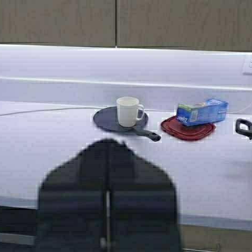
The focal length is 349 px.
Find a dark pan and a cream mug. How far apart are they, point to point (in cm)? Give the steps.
Dark pan: pixel (116, 122), depth ≈ 117.1 cm
Cream mug: pixel (128, 111), depth ≈ 110.8 cm
Offset across the image ≈ 4.9 cm
Depth offset = 117.1 - 110.8 = 6.3 cm
Distance = √(offset across the image² + depth offset²) = √(4.9² + 6.3²) = 8.0 cm
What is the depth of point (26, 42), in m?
0.94
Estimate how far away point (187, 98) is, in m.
1.23
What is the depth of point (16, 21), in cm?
90.4
